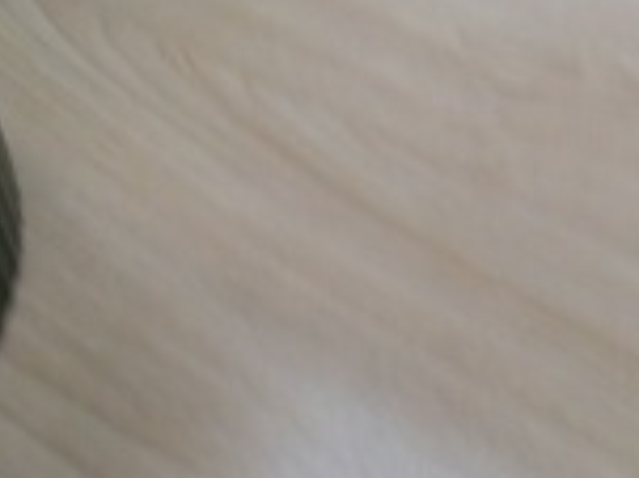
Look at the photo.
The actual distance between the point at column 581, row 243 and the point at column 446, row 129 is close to 4.8 cm.
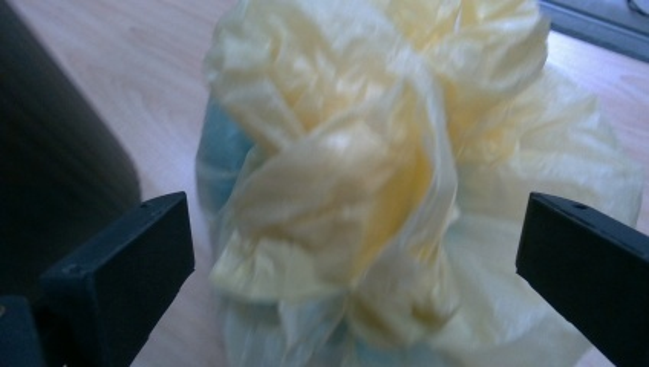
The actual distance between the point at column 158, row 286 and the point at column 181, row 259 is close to 1.0 cm.
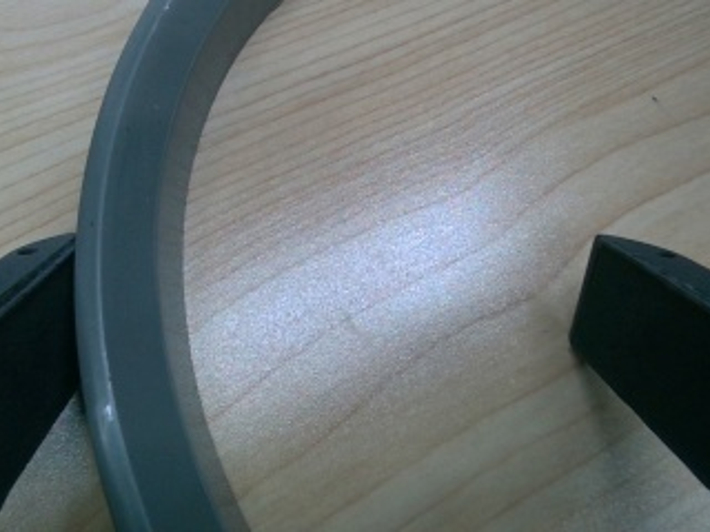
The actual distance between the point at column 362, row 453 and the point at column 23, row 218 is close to 8.6 cm.
